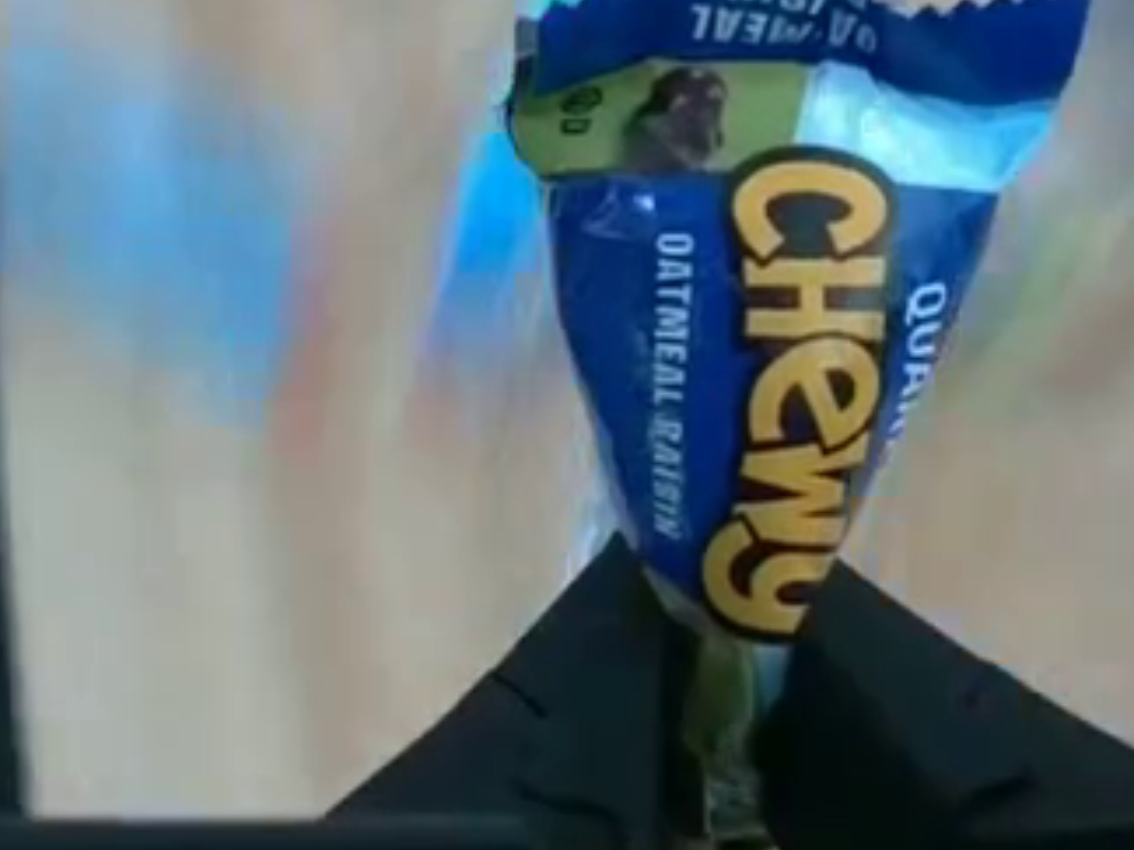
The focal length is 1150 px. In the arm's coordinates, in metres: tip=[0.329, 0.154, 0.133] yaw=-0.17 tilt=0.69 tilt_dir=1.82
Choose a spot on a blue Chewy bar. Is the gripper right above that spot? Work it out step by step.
Blue Chewy bar: at (775, 295)
Where the gripper would land: (733, 590)
Gap right in the image: about 0.013 m
Gap up in the image: about 0.014 m
Image right, in the arm's axes = (cos(yaw), sin(yaw)) = (cos(-0.17), sin(-0.17)) = (0.986, -0.169)
Image up, in the arm's axes = (-sin(yaw), cos(yaw)) = (0.169, 0.986)
Move = gap right * image right + gap up * image up = 0.013 * (0.986, -0.169) + 0.014 * (0.169, 0.986) = (0.015, 0.012) m
Target = tip + move = (0.329, 0.154) + (0.015, 0.012) = (0.344, 0.166) m
Length of the move = sqrt(0.015^2 + 0.012^2) = 0.019 m
Lined up (within 0.02 m)? 0.019 < 0.02, so yes
